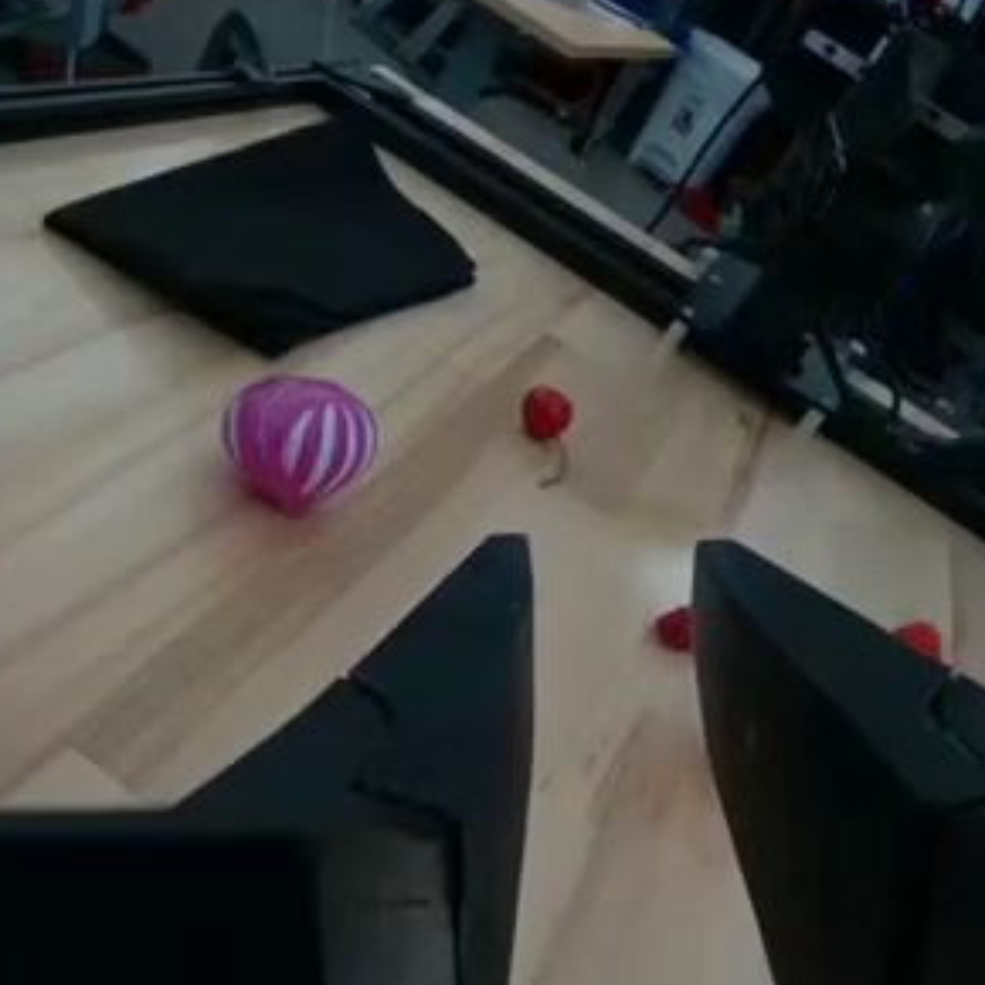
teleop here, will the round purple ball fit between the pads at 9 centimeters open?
yes
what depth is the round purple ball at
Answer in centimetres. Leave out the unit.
37.9
